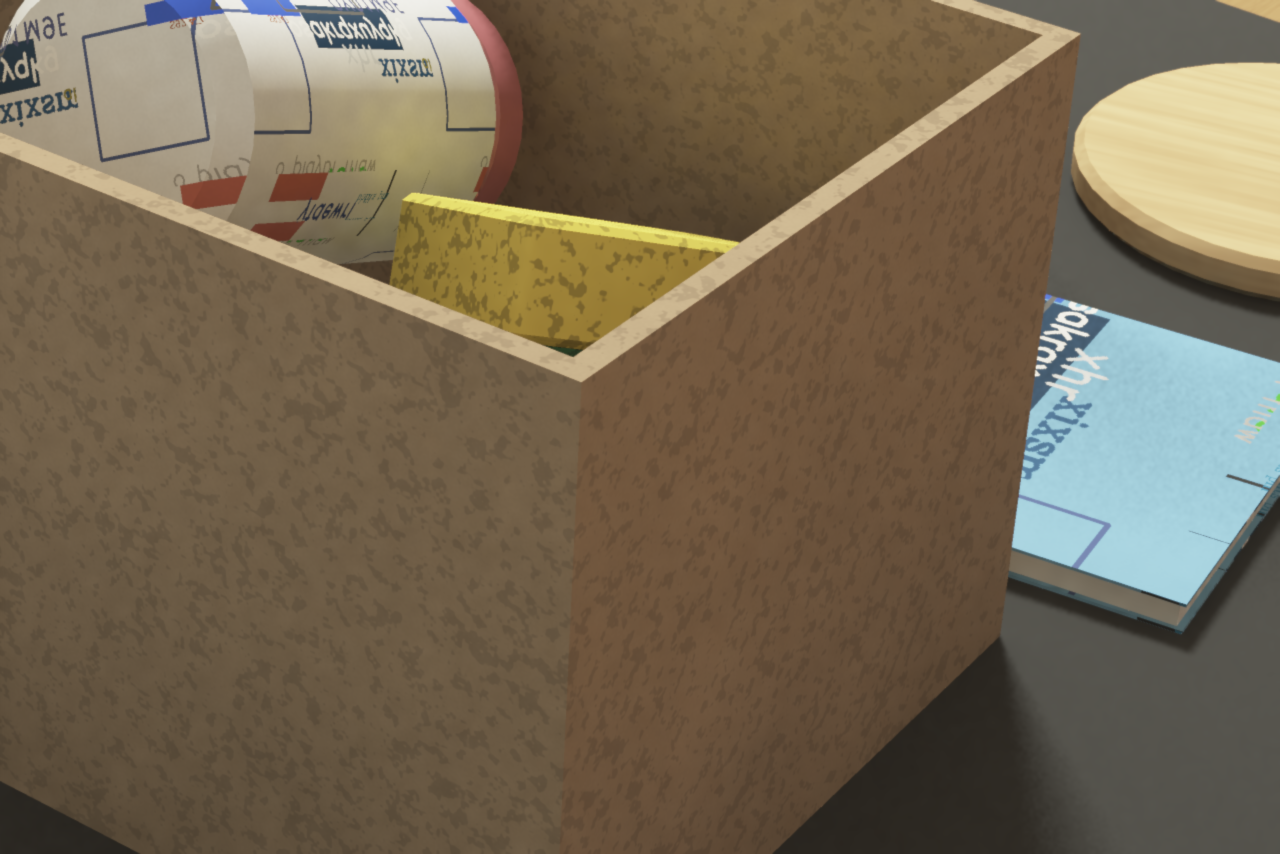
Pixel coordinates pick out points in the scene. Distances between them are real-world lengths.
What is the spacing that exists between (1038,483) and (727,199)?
12.9cm

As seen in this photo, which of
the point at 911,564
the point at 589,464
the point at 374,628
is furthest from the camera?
the point at 911,564

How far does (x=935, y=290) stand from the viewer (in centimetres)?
70.9

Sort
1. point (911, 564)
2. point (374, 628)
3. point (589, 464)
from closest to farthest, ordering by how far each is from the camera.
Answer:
point (589, 464) → point (374, 628) → point (911, 564)

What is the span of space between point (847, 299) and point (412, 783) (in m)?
0.137

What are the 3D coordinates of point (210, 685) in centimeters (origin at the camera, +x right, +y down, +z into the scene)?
(-9.3, 5.6, 68.7)

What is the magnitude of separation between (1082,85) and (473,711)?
1.738 feet

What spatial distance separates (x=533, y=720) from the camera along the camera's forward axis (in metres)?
0.633

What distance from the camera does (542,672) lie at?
625mm

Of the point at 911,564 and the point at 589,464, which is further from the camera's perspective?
the point at 911,564

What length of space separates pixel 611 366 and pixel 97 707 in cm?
18.3

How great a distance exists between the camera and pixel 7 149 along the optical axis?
2.146ft

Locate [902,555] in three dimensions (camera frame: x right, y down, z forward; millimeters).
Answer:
(62, 30, 745)

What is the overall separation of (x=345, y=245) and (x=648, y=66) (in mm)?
99

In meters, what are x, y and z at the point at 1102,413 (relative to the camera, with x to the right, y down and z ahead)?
(0.131, -0.004, 0.898)

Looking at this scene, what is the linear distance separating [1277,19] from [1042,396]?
2354 millimetres

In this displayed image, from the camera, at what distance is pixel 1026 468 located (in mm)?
871

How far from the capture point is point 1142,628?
2.708 feet

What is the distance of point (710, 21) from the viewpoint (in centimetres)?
78.1

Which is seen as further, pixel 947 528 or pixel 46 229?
pixel 947 528

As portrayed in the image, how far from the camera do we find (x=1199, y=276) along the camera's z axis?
98.4cm

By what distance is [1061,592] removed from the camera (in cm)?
83.6

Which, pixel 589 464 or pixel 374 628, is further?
pixel 374 628
